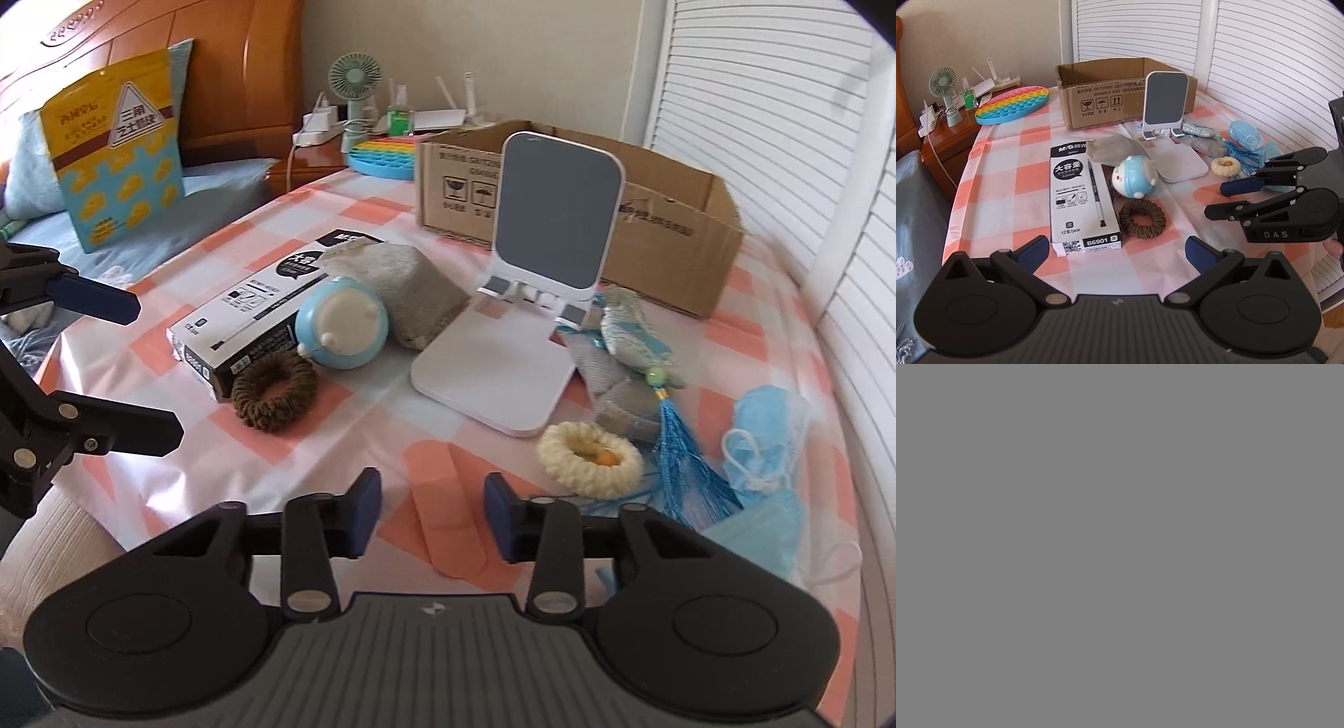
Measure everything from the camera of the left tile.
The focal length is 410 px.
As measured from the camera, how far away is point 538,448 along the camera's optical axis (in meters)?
0.173

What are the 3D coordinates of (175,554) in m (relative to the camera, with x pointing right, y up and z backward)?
(-0.050, -0.034, -0.066)

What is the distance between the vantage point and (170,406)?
0.194 metres

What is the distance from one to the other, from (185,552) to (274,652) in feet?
0.125

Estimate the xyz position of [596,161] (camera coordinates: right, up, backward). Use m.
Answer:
(0.078, 0.105, -0.167)

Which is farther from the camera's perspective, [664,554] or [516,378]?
[516,378]

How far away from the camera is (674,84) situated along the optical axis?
640 mm

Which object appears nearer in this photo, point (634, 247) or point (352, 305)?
point (352, 305)

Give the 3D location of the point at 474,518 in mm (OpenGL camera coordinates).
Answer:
(17, -53, -157)

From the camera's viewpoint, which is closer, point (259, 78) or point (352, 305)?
point (352, 305)

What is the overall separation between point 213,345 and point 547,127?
453mm

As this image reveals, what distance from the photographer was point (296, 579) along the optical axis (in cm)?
6.0

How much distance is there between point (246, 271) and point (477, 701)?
12.74 inches

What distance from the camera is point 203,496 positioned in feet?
0.519

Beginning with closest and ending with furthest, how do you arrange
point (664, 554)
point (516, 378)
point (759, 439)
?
point (664, 554) < point (759, 439) < point (516, 378)

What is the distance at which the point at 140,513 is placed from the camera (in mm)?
150

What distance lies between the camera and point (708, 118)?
53.3 centimetres

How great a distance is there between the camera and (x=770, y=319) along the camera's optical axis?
0.881 feet

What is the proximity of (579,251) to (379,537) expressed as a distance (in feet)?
0.556

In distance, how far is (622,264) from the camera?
266mm

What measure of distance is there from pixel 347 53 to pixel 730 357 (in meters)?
1.073

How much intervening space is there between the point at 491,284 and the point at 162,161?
2.302 ft

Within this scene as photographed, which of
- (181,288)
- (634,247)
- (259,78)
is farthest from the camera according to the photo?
(259,78)
